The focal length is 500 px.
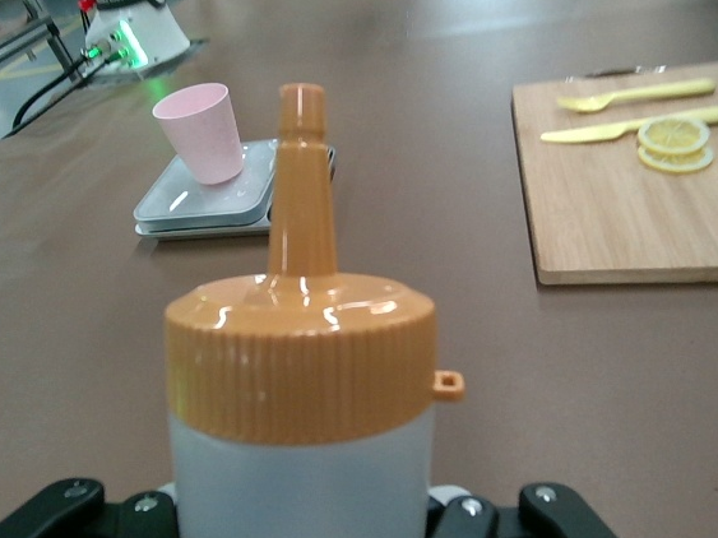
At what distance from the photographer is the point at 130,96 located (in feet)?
2.965

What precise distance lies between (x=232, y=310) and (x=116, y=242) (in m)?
0.536

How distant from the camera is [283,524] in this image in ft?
0.246

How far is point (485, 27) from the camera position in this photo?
82.1 centimetres

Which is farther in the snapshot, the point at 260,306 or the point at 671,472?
the point at 671,472

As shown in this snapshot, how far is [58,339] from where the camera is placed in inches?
17.76

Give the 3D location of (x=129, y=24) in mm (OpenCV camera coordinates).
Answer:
(-436, -464, 936)

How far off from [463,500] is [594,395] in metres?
0.242

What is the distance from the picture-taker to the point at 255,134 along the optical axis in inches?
27.00

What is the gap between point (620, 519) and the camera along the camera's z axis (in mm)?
259

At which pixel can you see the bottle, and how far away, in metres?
(300, 393), 0.071 metres

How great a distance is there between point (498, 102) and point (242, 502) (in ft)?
2.061

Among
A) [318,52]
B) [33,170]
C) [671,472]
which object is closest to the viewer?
[671,472]

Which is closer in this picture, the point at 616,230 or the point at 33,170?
the point at 616,230

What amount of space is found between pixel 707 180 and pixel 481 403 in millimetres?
287

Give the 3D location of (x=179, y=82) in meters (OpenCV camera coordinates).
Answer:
(-0.331, -0.344, 0.908)

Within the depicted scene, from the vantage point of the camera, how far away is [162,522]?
0.102m

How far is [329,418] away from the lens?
0.072 metres
